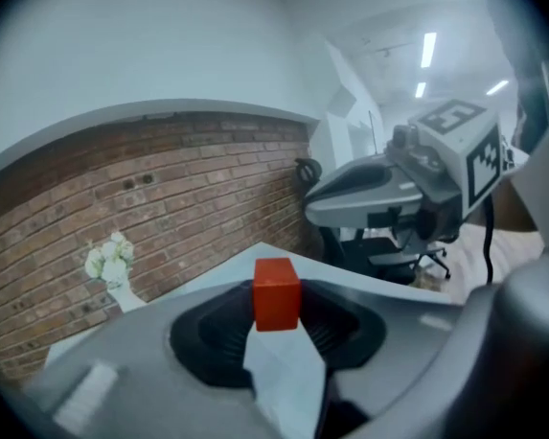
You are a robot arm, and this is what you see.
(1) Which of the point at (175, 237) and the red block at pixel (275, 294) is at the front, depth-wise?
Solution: red block at pixel (275, 294)
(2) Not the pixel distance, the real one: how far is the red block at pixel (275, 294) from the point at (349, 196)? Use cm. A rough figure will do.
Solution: 10
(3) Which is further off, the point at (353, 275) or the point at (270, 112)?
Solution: point at (270, 112)
